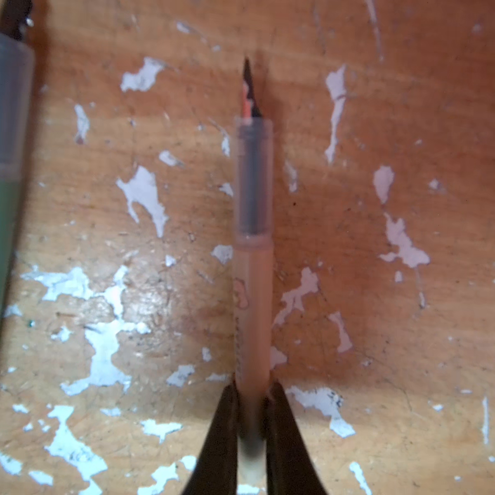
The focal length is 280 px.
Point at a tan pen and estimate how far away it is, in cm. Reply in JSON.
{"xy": [255, 385], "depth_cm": 8.8}
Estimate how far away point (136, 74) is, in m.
0.07
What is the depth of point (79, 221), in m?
0.08
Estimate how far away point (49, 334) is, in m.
0.09
